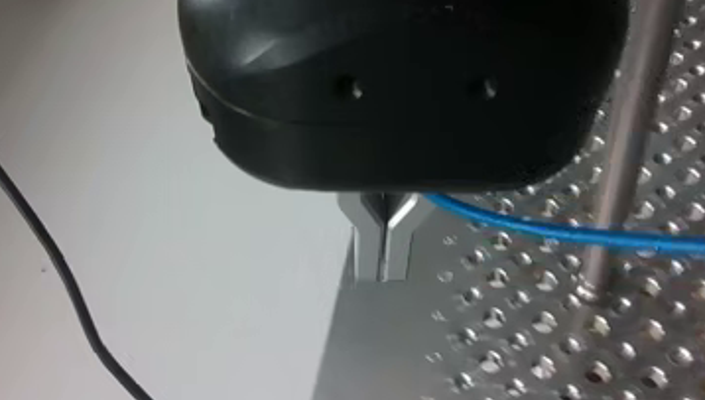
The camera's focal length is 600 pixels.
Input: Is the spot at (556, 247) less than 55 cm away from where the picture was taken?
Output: Yes
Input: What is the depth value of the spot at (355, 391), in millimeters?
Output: 250
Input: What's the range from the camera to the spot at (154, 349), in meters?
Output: 0.287
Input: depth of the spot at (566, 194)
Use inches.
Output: 11.4
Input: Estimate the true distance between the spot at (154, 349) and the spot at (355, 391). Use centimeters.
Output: 10.5
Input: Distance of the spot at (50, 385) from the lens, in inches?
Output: 11.4
